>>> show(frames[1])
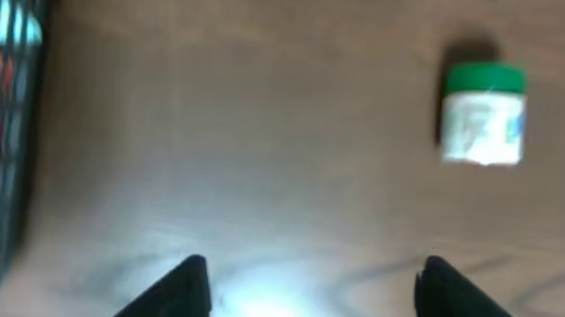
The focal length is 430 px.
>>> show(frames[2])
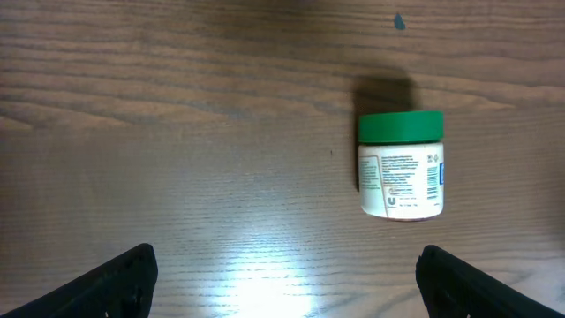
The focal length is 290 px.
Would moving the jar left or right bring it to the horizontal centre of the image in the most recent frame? Left.
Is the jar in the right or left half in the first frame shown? Right.
